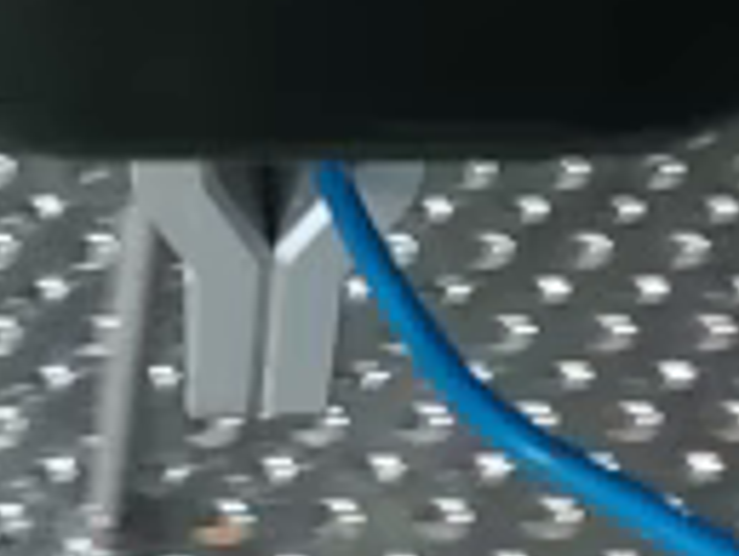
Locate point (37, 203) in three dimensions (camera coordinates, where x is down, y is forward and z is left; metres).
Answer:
(-0.015, 0.344, 0.066)

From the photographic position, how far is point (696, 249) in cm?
36.7

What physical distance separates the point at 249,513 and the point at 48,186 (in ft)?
0.27

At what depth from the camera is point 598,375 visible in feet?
1.13

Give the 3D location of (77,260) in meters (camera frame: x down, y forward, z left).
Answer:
(-0.003, 0.338, 0.057)

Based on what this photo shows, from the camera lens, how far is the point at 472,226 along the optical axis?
1.179 feet

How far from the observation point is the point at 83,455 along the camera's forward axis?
31.3 cm

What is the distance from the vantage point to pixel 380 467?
12.84 inches

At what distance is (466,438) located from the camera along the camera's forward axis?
330mm

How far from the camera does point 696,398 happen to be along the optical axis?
34.5cm

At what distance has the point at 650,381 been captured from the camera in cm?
34.5
